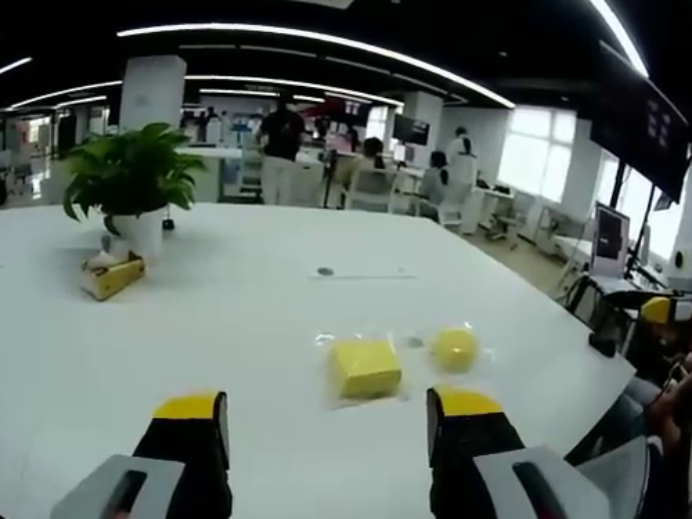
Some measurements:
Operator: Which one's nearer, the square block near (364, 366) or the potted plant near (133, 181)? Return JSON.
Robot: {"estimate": "square block"}
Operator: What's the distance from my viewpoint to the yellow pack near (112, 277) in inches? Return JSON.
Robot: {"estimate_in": 17.1}
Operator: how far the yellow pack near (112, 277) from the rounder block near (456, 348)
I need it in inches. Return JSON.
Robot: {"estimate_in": 25.2}
